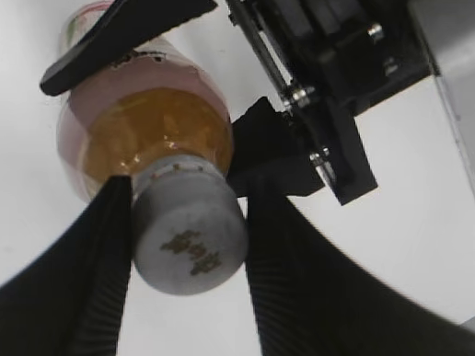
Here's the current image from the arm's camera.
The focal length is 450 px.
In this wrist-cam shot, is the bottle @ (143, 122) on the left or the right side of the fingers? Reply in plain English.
Aligning the TCP with the bottle @ (143, 122) requires a shift to the left.

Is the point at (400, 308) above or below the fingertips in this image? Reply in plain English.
In the image, the point at (400, 308) is below the fingertips.

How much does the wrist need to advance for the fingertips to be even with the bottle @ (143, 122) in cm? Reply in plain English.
In the pointing direction, the distance still to close between the jaws and the bottle @ (143, 122) is 2.6 centimeters.

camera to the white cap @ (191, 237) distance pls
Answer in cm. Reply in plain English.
Seen from the camera, the white cap @ (191, 237) lies at a depth of 10.6 centimeters.

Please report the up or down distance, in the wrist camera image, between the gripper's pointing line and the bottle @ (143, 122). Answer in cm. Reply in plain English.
On the wrist cam picture, the bottle @ (143, 122) is away from where the fingers aim, vertically, by 1.5 centimeters up.

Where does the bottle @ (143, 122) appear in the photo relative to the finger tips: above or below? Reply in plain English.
In the photo, the bottle @ (143, 122) is above the finger tips.

